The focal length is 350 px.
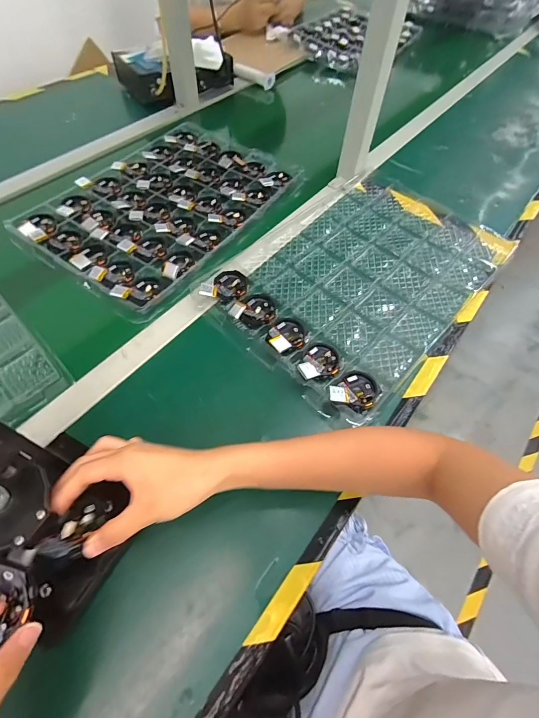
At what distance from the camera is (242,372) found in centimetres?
43.1

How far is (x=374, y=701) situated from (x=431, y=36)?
1.832 m

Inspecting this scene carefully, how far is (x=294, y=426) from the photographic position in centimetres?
40.3

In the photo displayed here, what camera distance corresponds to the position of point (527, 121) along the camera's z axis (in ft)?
2.781

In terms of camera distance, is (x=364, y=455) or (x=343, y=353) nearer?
(x=364, y=455)

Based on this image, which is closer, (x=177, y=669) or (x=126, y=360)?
(x=177, y=669)

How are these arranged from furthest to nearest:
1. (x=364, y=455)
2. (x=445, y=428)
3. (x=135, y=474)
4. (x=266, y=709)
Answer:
1. (x=445, y=428)
2. (x=266, y=709)
3. (x=364, y=455)
4. (x=135, y=474)

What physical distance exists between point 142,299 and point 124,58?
692 millimetres

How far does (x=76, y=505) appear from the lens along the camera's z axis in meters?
0.298

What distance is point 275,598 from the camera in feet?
1.047

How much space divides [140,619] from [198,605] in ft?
0.165

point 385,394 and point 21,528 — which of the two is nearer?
point 21,528

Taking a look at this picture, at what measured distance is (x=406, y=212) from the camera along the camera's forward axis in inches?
24.49

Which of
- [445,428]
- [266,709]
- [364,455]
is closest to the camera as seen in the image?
[364,455]

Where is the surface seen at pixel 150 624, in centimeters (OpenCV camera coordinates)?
(-10.4, 23.2, 30.4)

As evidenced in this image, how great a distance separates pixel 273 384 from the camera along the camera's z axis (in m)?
0.421

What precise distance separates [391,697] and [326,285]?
0.470 meters

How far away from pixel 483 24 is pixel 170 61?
1230 mm

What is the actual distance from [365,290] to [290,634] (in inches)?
18.01

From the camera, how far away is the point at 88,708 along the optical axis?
0.277 metres

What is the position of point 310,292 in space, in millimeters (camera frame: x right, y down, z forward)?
(60, -100, 517)

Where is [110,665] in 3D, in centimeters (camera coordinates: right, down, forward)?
(-13.3, 25.5, 28.9)

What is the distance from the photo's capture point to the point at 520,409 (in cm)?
126.9
